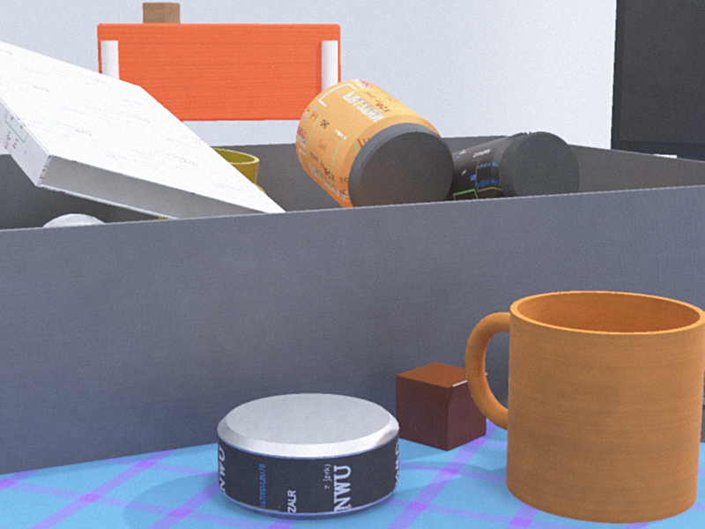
Prompt: Does the can at (307, 456) fit in 40 millimeters of space side to side?
Response: no

Prompt: From where the camera stands, is the cube or the mug at (598, 403) closer?
Response: mug

Prompt: How far away from the viewer does the can at (307, 456) sit, in millimeters? A rough figure will do. Just the number.
Response: 517

Prompt: Can you tell how far the jar at (372, 148) is from the camera, in millimeters? A rough figure will do. Just the number.
Response: 835

